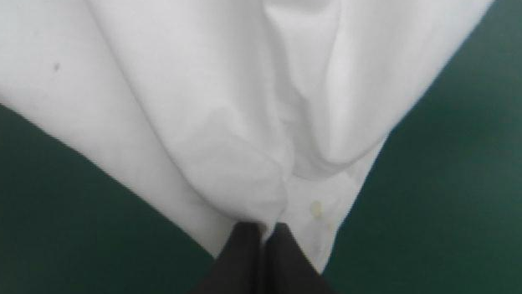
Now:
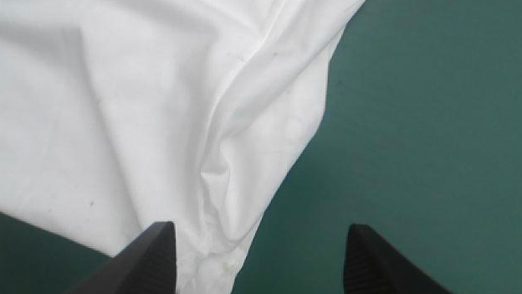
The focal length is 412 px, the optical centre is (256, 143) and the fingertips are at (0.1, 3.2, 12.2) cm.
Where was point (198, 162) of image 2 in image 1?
out of view
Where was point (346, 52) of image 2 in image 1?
out of view
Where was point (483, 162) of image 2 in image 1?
out of view
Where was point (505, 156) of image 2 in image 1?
out of view
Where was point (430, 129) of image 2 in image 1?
out of view
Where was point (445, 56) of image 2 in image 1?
out of view
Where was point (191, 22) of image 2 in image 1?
out of view
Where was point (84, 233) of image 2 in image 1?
[44, 115]
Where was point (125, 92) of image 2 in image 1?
out of view
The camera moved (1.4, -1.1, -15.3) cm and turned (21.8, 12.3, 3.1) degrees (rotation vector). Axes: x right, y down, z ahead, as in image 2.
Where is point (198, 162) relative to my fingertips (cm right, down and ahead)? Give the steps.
Same point in image 1: out of view, so can't triangulate
Depth: about 27.1 cm
Right of the camera = (x - centre x) * depth / focal length = (198 - 256) * 27.1 / 412 = -3.8 cm
Down from the camera = (y - centre y) * depth / focal length = (162 - 143) * 27.1 / 412 = 1.2 cm
Offset = (right, down, depth) - fingertips = (-3.8, 1.2, 27.1) - (0.1, 3.2, 12.2) = (-3.9, -2.0, 14.9) cm
Between the fingers? no
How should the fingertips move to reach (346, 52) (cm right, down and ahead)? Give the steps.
Same point in image 1: out of view, so can't triangulate
Depth: about 26.8 cm
Right of the camera = (x - centre x) * depth / focal length = (346 - 256) * 26.8 / 412 = 5.9 cm
Down from the camera = (y - centre y) * depth / focal length = (52 - 143) * 26.8 / 412 = -5.9 cm
Offset = (right, down, depth) - fingertips = (5.9, -5.9, 26.8) - (0.1, 3.2, 12.2) = (5.8, -9.1, 14.6) cm
Between the fingers? no
